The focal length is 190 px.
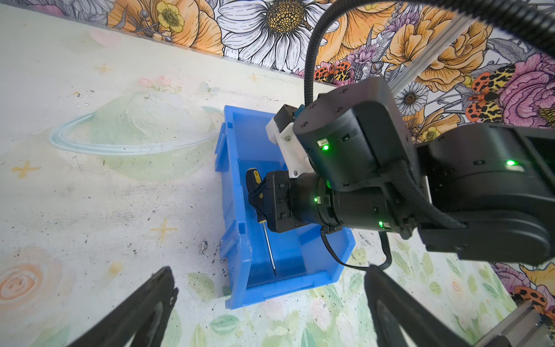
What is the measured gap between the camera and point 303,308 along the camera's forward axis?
292 millimetres

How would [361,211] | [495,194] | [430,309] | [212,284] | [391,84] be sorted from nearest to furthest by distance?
[495,194] → [361,211] → [212,284] → [430,309] → [391,84]

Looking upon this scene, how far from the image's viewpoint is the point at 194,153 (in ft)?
1.159

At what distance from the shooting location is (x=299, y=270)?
1.037 ft

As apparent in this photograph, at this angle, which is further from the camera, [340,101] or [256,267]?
[256,267]

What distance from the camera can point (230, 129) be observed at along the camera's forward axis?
266 mm

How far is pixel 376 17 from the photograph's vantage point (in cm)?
57.2

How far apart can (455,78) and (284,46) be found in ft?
1.896

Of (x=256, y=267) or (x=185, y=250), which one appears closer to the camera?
(x=185, y=250)

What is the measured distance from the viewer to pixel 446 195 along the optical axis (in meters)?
0.126

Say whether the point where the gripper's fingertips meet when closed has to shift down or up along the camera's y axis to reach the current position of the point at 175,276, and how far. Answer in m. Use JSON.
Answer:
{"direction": "down", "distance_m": 0.081}

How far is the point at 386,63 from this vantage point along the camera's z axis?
72.0 cm

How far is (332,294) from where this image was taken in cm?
31.9

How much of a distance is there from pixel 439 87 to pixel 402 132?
786 millimetres

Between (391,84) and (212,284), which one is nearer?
(212,284)

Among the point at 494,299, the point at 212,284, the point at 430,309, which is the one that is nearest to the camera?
the point at 212,284

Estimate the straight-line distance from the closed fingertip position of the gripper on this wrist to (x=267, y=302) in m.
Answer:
0.225

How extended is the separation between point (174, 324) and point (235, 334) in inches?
2.95

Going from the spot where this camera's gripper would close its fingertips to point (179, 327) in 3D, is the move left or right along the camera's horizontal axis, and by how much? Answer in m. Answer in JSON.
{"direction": "left", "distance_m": 0.107}

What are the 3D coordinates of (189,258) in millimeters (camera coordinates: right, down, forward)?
(-113, 118, 269)

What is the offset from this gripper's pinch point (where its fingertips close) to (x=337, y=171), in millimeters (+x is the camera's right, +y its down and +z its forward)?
(50, -49, 49)

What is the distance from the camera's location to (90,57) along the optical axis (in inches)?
14.72

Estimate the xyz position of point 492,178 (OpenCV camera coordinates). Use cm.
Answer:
(12.6, 0.6, 11.1)

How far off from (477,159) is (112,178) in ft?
1.291

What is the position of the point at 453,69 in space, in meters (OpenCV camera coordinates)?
(0.608, -0.303, 0.647)

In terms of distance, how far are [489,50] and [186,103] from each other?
85.5cm

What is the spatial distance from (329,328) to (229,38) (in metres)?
0.640
